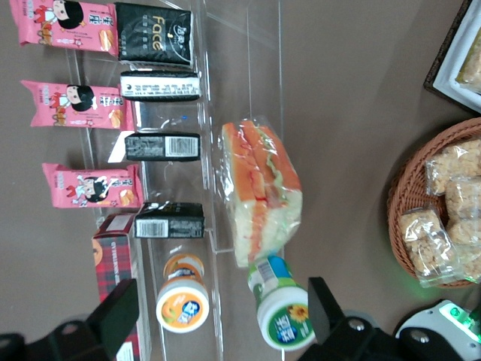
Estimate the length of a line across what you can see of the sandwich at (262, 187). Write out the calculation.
Real span ≈ 12.6 cm
Opposite edges: (251, 121), (273, 253)
Span in pixels = √((273 − 251)² + (253 − 121)²) = 134 px
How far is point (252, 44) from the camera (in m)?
0.412
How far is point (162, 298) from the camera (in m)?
0.294
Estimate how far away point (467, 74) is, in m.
0.412
